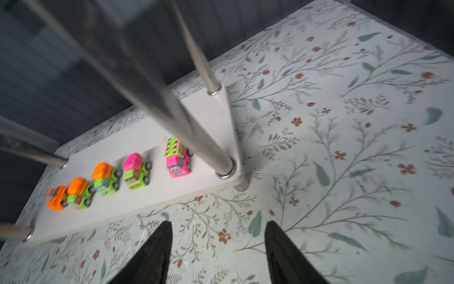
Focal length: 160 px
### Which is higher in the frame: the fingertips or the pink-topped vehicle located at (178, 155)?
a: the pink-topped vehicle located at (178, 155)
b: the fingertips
a

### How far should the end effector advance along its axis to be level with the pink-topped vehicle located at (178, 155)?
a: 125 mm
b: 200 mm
a

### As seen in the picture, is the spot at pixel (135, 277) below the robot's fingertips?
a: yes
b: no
a

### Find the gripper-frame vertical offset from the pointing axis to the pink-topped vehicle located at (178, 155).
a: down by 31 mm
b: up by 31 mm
a

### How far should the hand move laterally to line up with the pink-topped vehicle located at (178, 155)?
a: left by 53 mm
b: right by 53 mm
a

